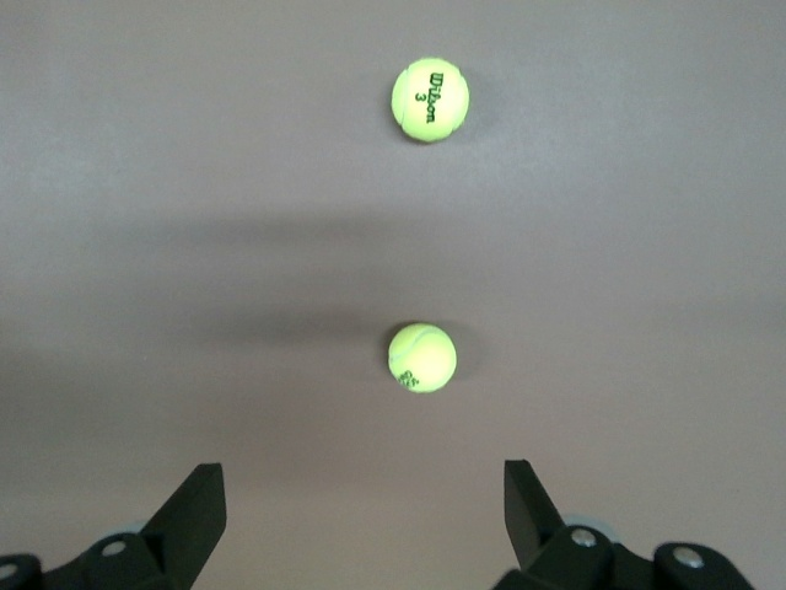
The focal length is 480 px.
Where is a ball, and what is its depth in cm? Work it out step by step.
Location: (430, 101)
Endpoints: (430, 58), (430, 141)
Size in the image = 141 − 58 = 83 px
Actual size ≈ 6.7 cm
Distance from the camera = focal length × actual size ÷ size in the image = 480 × 6.7 ÷ 83 = 38.7 cm
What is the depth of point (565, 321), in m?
0.501
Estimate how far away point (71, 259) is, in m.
0.503
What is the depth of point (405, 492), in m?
0.557
